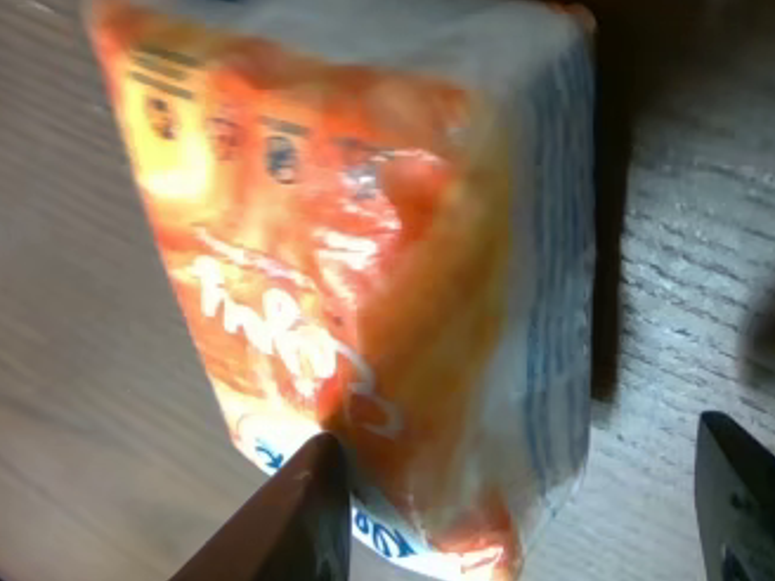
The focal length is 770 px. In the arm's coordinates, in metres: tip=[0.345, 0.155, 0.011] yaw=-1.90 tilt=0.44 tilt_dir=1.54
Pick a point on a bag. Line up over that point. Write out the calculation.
Bag: at (353, 109)
Where the gripper would land: (499, 490)
Error right in the image ≈ -0.011 m
Error up in the image ≈ 0.051 m
Image right, in the arm's axes = (cos(yaw), sin(yaw)) = (cos(-1.90), sin(-1.90)) = (-0.323, -0.946)
Image up, in the arm's axes = (-sin(yaw), cos(yaw)) = (0.946, -0.323)
Move = error right * image right + error up * image up = -0.011 * (-0.323, -0.946) + 0.051 * (0.946, -0.323) = (0.052, -0.006) m
Target = tip + move = (0.345, 0.155) + (0.052, -0.006) = (0.397, 0.149) m
Length of the move = sqrt(0.052^2 + (-0.006)^2) = 0.052 m
Lined up before the move (within 0.02 m)? 0.052 >= 0.02, so no
